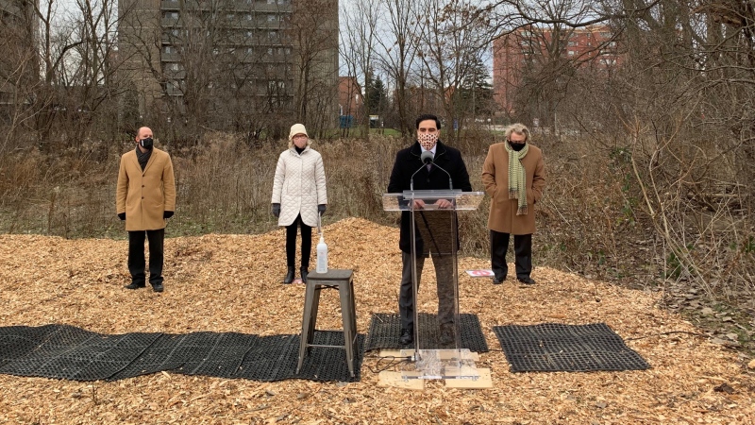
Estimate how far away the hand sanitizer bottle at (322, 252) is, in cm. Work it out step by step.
Edges: (322, 235), (322, 273)
Physical span across the line of sight ~ 26.2 cm
Span in the image = 273 - 235 = 38 px
Focal length ~ 600 px
Depth = focal length * physical span / span in the image = 600 * 26.2 / 38 = 413.7 cm
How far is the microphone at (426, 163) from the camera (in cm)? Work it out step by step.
Edges: (430, 150), (413, 190)
Physical span across the line of sight ~ 29.3 cm
Span in the image = sqrt((430 - 413)**2 + (190 - 150)**2) = 43 px
Depth = focal length * physical span / span in the image = 600 * 29.3 / 43 = 408.8 cm
